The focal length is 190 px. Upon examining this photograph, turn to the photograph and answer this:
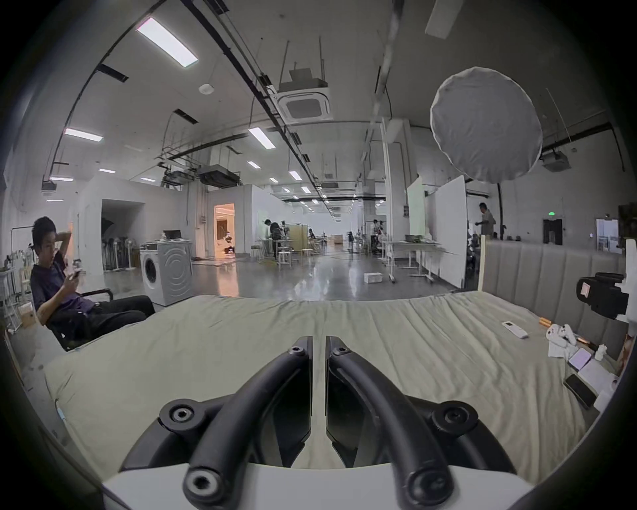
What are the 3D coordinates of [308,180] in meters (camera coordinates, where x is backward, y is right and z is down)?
(-7.766, -0.454, -3.255)

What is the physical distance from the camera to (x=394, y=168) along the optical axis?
18.347 ft

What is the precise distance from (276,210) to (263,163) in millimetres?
2196

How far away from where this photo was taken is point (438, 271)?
3.21m

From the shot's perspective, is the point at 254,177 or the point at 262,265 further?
the point at 254,177

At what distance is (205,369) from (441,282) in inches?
148.29

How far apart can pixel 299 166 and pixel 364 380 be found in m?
8.29

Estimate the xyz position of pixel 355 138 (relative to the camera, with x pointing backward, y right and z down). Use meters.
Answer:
(-6.208, 1.400, -4.437)

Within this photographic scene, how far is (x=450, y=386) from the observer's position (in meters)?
0.32

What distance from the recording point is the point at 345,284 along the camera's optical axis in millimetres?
3421

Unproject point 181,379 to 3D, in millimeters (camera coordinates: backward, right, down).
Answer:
(-351, -372, 335)

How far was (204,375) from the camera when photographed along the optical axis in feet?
1.28

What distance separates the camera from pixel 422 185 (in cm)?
347.5

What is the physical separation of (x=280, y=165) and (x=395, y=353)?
8.33 meters

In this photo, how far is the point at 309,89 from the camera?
7.524ft

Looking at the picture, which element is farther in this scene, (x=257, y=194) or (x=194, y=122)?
(x=257, y=194)

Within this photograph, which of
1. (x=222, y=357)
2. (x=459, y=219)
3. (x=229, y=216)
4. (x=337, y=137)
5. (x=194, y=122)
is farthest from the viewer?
(x=229, y=216)

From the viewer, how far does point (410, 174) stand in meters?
5.54

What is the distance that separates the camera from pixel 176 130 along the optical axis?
4.37 m

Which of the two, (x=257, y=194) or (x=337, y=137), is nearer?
(x=337, y=137)

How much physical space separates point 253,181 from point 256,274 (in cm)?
504.0

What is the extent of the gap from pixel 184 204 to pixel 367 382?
8557mm

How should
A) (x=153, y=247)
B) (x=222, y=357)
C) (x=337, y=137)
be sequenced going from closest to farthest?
1. (x=222, y=357)
2. (x=153, y=247)
3. (x=337, y=137)
